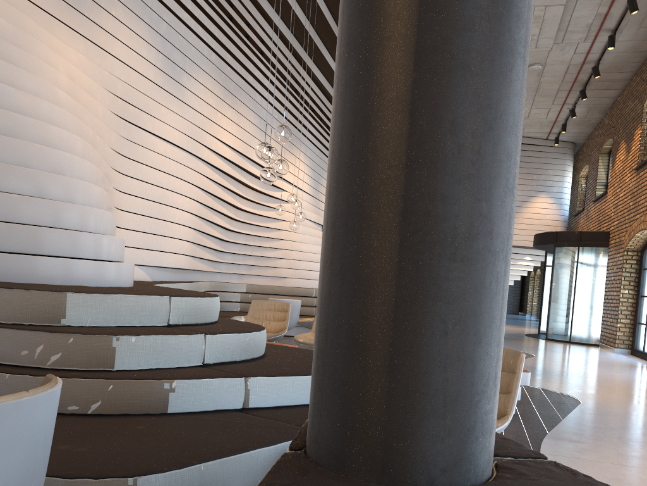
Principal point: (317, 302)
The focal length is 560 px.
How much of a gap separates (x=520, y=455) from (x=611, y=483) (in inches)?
101

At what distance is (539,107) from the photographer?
587 inches

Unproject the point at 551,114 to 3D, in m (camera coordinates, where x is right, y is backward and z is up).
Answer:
(6.49, -15.39, 5.22)

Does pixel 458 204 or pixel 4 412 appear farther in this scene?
pixel 4 412

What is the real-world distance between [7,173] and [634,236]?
37.8ft

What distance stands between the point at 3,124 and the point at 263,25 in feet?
21.3

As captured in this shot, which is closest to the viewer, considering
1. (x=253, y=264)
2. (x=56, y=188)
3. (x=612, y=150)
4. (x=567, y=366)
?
(x=56, y=188)

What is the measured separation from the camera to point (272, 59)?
9.38 m

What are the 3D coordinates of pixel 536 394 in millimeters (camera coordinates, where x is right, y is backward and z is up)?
(2413, -6135, -1003)

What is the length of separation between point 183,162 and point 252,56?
8.81 ft

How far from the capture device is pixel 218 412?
2.73m

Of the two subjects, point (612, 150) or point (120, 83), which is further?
point (612, 150)

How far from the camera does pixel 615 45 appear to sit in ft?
36.1

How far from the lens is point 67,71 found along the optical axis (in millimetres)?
4577

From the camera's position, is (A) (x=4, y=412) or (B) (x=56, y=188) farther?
(B) (x=56, y=188)

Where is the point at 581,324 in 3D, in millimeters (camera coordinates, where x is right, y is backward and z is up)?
(6472, -13627, -512)

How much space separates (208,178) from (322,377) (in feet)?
23.0

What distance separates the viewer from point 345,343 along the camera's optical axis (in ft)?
3.30

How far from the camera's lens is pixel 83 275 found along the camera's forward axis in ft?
11.4

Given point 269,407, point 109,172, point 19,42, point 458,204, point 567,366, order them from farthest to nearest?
point 567,366, point 109,172, point 19,42, point 269,407, point 458,204

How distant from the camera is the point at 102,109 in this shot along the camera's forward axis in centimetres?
512

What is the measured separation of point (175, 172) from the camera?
6.61 meters

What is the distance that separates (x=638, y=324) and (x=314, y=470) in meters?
12.7
